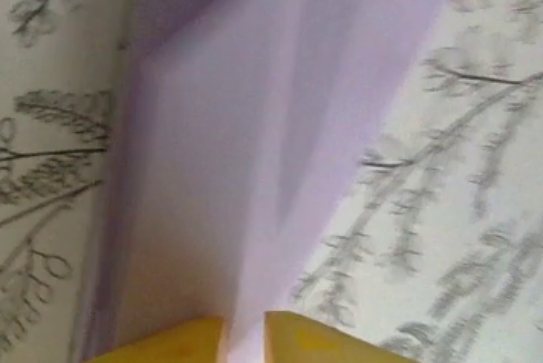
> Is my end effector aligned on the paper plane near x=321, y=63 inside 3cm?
no
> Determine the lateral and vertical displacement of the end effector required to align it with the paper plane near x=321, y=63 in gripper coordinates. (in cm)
1.2 right and 3.8 up
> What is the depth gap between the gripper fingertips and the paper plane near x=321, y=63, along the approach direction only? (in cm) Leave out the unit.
2.3
